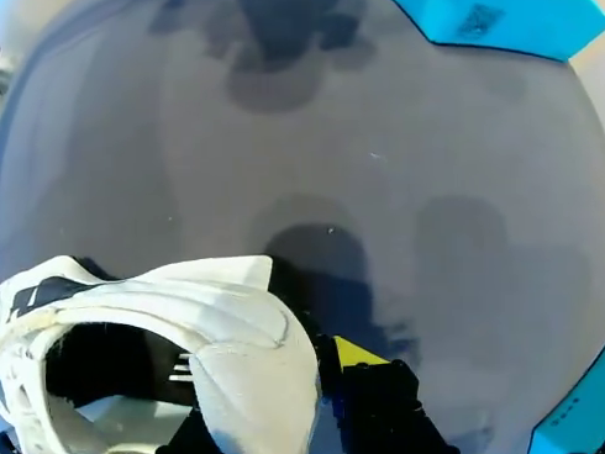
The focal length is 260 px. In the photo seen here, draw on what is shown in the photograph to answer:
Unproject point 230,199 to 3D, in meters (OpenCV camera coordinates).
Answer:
(-0.044, -0.017, 0.155)

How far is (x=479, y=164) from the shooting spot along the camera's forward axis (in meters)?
0.155

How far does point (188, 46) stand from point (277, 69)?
0.092 m

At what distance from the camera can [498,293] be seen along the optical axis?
5.74 inches

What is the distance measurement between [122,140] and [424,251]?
0.771 ft

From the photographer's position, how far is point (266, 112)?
161 millimetres

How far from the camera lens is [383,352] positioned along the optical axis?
144 mm

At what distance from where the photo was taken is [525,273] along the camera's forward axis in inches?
5.77

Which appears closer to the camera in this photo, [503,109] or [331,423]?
[331,423]

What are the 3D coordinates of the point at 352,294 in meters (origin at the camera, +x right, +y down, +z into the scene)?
(0.030, 0.040, 0.148)

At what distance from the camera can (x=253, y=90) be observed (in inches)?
6.41

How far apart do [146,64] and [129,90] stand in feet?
0.096

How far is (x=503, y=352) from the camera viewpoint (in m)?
0.141

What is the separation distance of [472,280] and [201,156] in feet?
0.657

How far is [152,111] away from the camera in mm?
164

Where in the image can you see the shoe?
(205,321)

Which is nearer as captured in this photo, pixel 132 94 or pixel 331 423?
pixel 331 423
